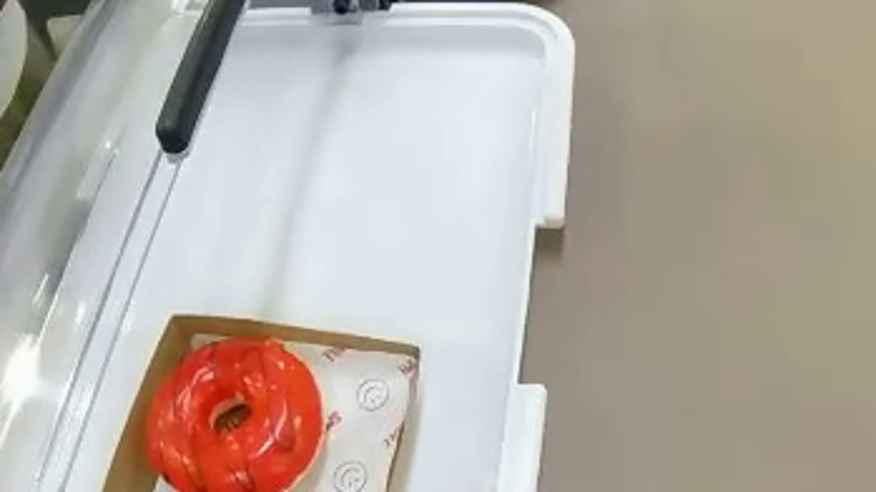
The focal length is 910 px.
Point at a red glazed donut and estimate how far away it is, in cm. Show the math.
Location: (237, 417)
Edge pixels: (146, 424), (322, 424)
Size in pixels = 322 - 146 = 176 px
Physical size ≈ 9.1 cm
Distance = focal length · physical size / size in pixels = 910 · 9.1 / 176 = 47.1 cm
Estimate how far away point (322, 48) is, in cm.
62.1
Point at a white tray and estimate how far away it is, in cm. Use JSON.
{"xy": [392, 149], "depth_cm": 56.5}
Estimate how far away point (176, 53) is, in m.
0.37
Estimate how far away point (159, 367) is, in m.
0.48
